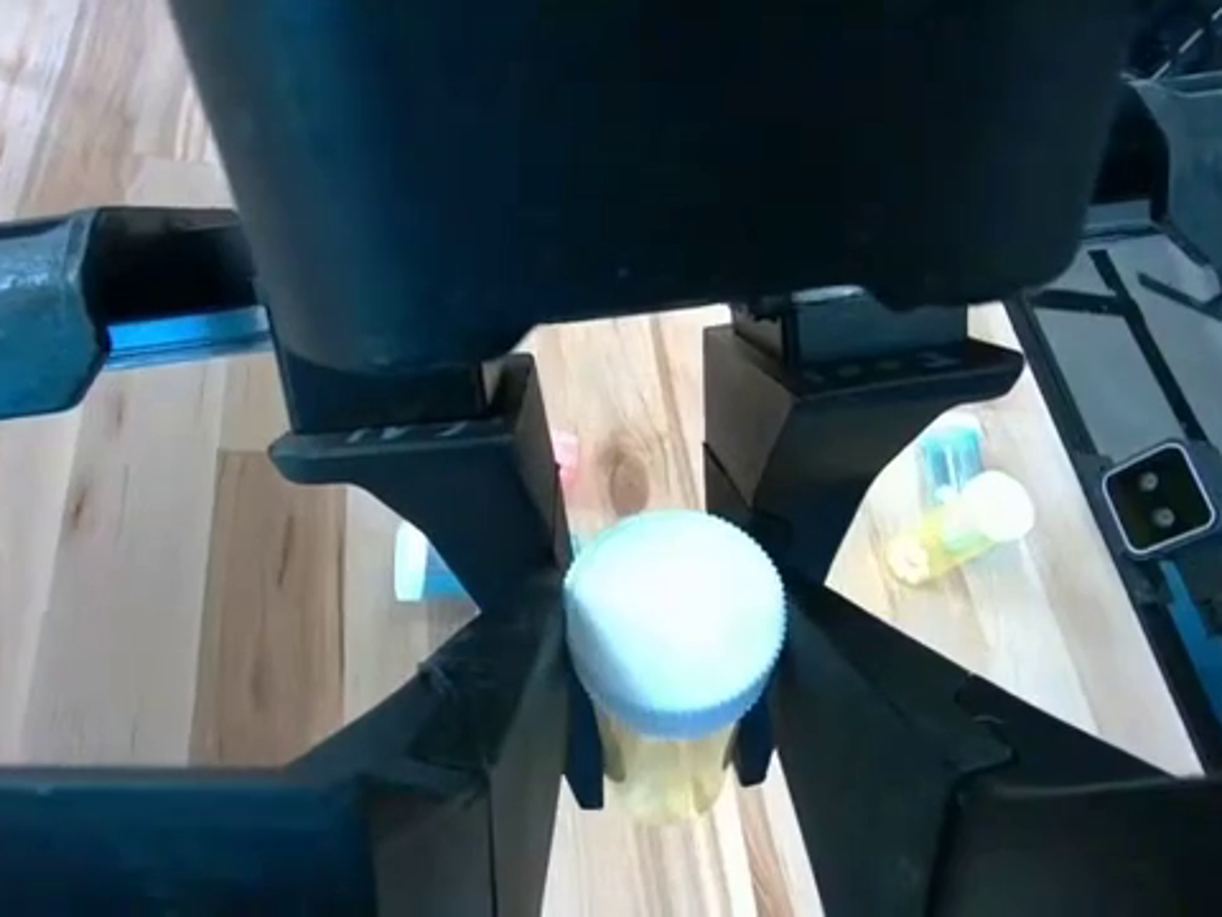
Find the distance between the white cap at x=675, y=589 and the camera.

That's 9.1 centimetres.

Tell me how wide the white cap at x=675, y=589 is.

2.3 centimetres wide.

